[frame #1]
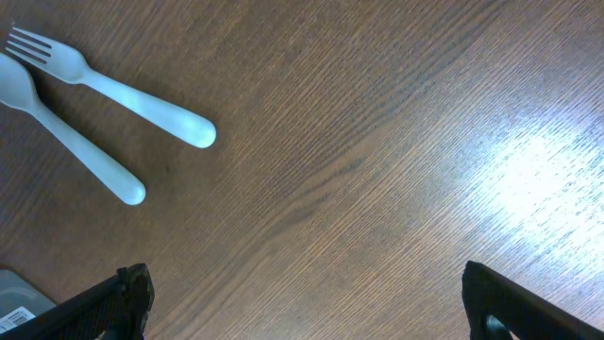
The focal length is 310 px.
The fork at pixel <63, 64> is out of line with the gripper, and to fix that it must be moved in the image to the right.
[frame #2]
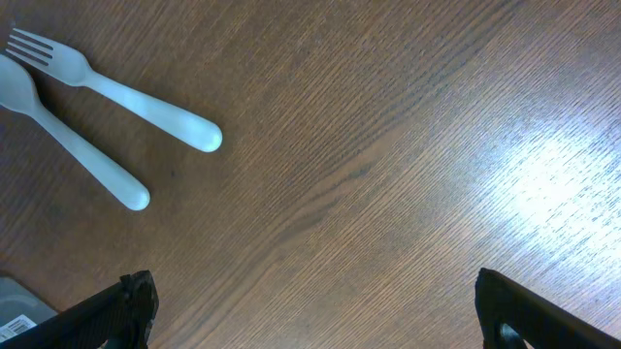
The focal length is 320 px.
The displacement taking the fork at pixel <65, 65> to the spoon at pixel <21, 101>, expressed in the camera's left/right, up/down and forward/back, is 3.7 cm to the left, 2.4 cm down and 0.6 cm forward.
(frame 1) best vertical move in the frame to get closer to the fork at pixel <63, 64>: up
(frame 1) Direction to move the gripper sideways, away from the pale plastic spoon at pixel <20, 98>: right.
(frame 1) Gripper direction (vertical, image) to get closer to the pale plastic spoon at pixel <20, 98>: up.
